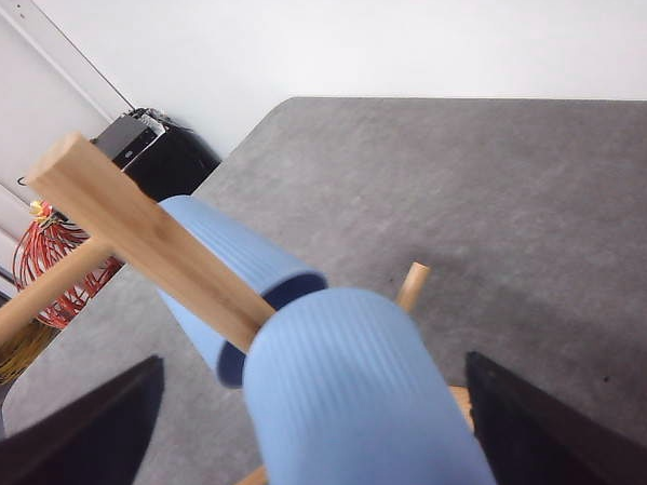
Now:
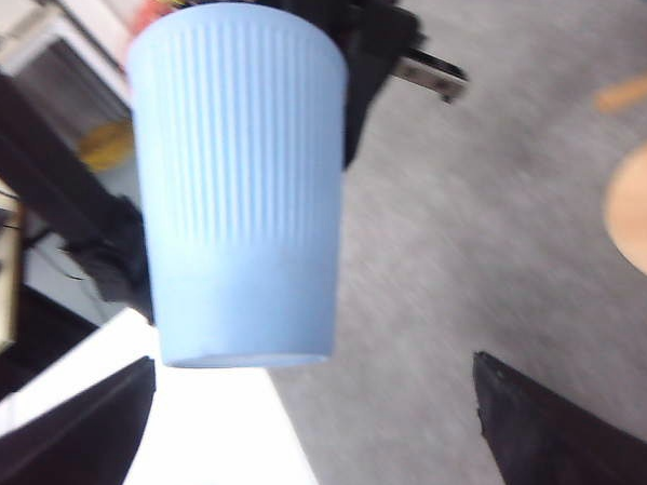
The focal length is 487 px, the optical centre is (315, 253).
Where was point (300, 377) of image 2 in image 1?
out of view
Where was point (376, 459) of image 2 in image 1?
out of view
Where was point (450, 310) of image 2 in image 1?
out of view
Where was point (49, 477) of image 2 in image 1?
on the gripper
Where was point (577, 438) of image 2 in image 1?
on the gripper
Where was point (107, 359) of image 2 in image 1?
out of view
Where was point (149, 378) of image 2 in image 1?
on the gripper
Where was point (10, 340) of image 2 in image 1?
out of view
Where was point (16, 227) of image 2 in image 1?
out of view
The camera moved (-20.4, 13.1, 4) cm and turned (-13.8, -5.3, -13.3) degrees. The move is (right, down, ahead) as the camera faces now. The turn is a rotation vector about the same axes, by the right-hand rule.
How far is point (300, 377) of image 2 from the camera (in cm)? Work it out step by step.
Same point in image 1: out of view, so can't triangulate
Estimated depth ~ 44.1 cm
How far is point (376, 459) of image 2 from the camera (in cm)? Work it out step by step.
Same point in image 1: out of view, so can't triangulate
Estimated depth ~ 36.7 cm
